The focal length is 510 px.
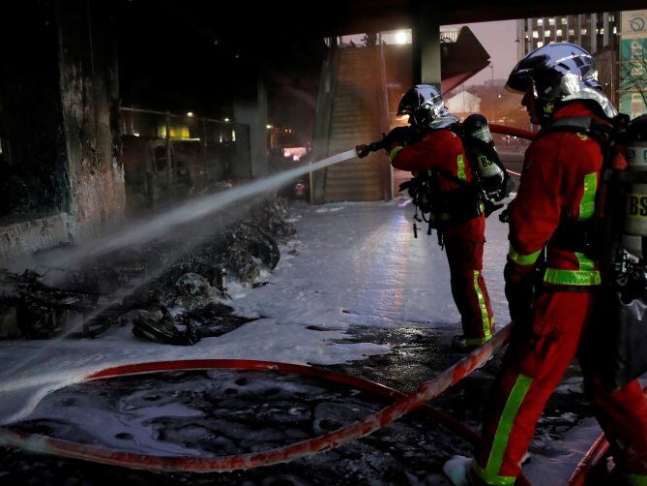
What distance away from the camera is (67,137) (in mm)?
6343

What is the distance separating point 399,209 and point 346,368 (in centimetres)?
993

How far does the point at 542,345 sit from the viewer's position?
2.16 meters

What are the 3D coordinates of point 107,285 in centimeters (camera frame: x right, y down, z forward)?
(-243, 47, 563)

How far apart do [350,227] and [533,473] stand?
27.9 ft

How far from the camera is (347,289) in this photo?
246 inches

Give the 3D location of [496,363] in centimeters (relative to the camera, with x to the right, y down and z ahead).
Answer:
(137, 96, 405)

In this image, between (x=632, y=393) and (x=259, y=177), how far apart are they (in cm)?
1633

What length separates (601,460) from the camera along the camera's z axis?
268cm

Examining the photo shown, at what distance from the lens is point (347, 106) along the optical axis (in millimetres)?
17449

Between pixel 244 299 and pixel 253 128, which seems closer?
pixel 244 299

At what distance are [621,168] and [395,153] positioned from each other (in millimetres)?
2245

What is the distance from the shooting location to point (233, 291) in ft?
20.4

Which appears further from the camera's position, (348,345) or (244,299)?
(244,299)

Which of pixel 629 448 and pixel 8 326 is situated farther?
pixel 8 326

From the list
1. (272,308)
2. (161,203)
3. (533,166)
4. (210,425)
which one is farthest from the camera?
(161,203)

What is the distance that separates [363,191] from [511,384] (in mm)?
13469

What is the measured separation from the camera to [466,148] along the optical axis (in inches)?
163

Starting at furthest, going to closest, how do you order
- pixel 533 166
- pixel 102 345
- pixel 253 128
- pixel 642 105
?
1. pixel 642 105
2. pixel 253 128
3. pixel 102 345
4. pixel 533 166

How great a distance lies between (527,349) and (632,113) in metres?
38.0

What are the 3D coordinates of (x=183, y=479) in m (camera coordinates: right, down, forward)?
(-0.71, 1.20, 2.54)

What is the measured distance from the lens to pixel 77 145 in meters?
6.56

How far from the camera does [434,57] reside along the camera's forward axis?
1273cm
